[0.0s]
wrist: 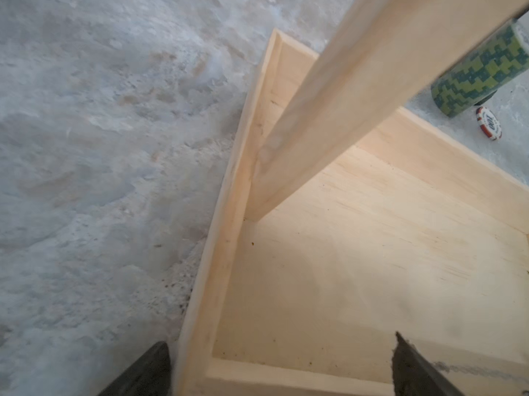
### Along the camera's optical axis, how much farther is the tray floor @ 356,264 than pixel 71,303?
around 4.9 centimeters

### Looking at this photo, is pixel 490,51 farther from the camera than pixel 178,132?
yes

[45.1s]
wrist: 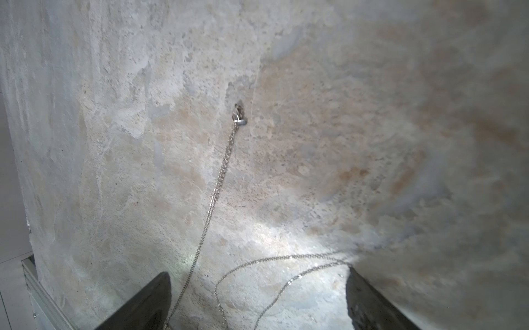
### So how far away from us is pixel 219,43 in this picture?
around 10.6 centimeters

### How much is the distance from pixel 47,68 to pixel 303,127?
around 28.8 centimeters

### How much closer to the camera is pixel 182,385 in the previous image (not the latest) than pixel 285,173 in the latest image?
3.1 centimeters

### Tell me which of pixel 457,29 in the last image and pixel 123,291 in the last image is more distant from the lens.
pixel 123,291 in the last image

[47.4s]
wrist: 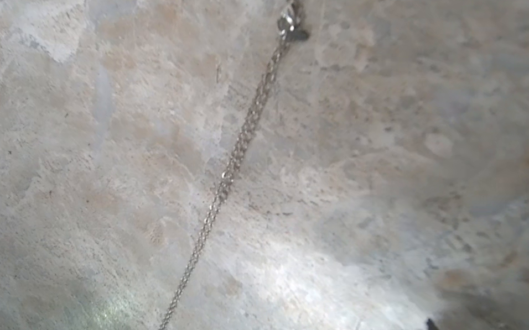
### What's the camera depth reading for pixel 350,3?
around 9.5 centimeters

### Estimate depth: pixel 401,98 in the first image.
around 6.0 centimeters

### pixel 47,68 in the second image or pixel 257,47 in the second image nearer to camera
pixel 257,47 in the second image

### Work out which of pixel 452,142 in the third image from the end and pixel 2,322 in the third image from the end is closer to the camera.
pixel 2,322 in the third image from the end

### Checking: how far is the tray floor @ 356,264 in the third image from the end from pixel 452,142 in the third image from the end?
around 10.8 centimeters

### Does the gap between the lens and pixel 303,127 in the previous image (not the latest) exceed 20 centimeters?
no

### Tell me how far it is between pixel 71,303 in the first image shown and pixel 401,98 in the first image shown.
around 12.6 centimeters

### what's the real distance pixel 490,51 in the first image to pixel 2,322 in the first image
around 33.9 centimeters

